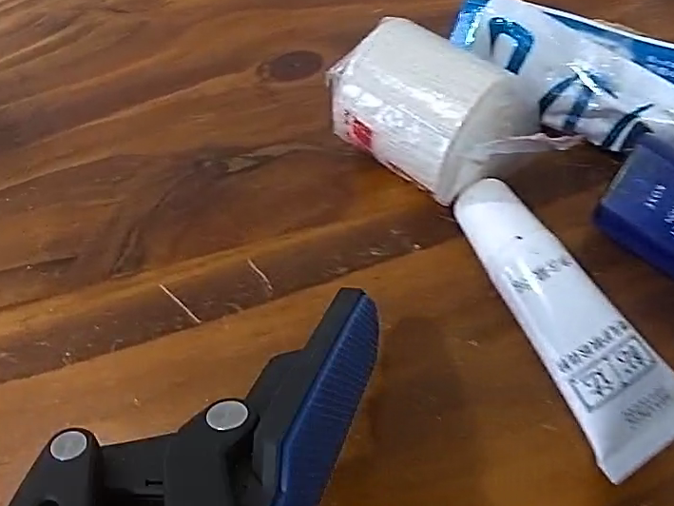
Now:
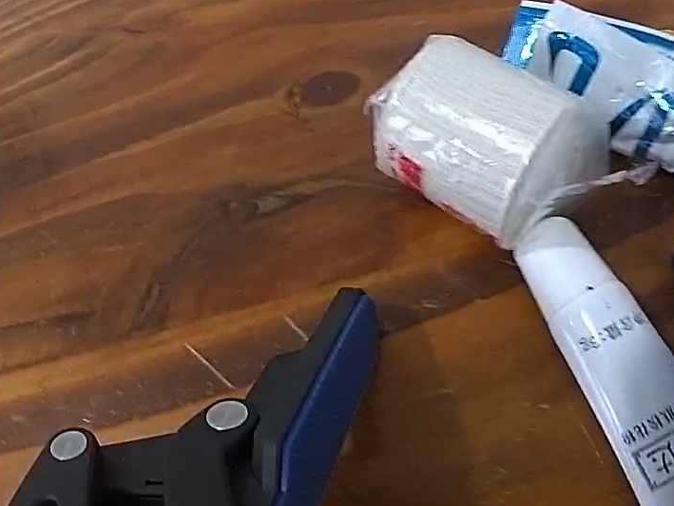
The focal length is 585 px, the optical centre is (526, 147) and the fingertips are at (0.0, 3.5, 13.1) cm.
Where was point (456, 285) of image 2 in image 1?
[401, 235]
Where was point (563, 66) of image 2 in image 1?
[501, 48]
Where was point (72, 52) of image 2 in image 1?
[60, 29]
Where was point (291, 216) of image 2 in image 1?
[257, 175]
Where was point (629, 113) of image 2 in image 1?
[559, 91]
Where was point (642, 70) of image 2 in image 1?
[570, 53]
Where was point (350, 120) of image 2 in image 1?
[313, 93]
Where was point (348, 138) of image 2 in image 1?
[311, 108]
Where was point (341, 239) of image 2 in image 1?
[302, 195]
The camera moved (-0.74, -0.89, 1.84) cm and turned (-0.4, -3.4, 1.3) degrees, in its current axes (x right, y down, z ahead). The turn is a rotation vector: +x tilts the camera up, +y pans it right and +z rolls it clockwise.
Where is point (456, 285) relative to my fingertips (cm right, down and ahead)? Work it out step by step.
Match in image 1: (401, 235)
Lens distortion: small
Without the rotation = (401, 235) rotated by (0.4, 3.4, -1.3) degrees = (439, 232)
Shift in y = 232 - 285 = -53 px
Pixels from centre = 232 - 147 = 85 px
Depth = (focal length × move down - pixels from centre × move ahead) / shift = (585 × (-0.89) - 85 × 1.84) / (-53) = (-520.65 - 156.4) / (-53) = -677.05 / (-53) = 12.8 cm
Right of the camera = (x - centre x) × depth / focal length = (456 - 526) × 12.8 / 585 = -1.5 cm
Down from the camera = (y - centre y) × depth / focal length = (285 - 147) × 12.8 / 585 = 3.0 cm
From the fingertips = (right, down, depth) - fingertips = (-1.5, 3.0, 12.8) - (0.0, 3.5, 13.1) = (-1.5, -0.5, -0.3) cm
Between the fingers? yes
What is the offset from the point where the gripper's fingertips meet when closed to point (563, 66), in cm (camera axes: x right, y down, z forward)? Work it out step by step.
Match in image 1: (501, 48)
Lens distortion: small
Without the rotation = (501, 48) rotated by (0.4, 3.4, -1.3) degrees = (533, 44)
Shift in x = 533 - 563 = -30 px
Pixels from centre = 533 - 526 = 7 px
Depth = (focal length × move right - pixels from centre × move ahead) / shift = (585 × (-0.74) - 7 × 1.84) / (-30) = (-432.9 - 12.88) / (-30) = -445.78 / (-30) = 14.9 cm
Right of the camera = (x - centre x) × depth / focal length = (563 - 526) × 14.9 / 585 = 0.9 cm
Down from the camera = (y - centre y) × depth / focal length = (66 - 147) × 14.9 / 585 = -2.1 cm
From the fingertips = (right, down, depth) - fingertips = (0.9, -2.1, 14.9) - (0.0, 3.5, 13.1) = (0.9, -5.6, 1.8) cm
Between the fingers? no
